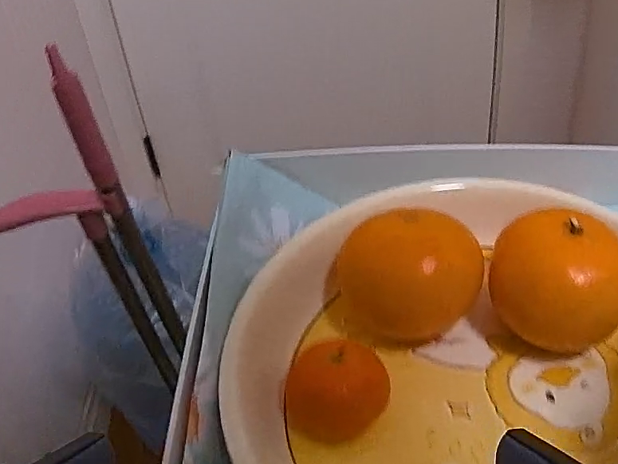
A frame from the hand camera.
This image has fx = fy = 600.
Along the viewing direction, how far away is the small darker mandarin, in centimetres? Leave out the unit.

20.0

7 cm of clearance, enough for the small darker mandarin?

yes

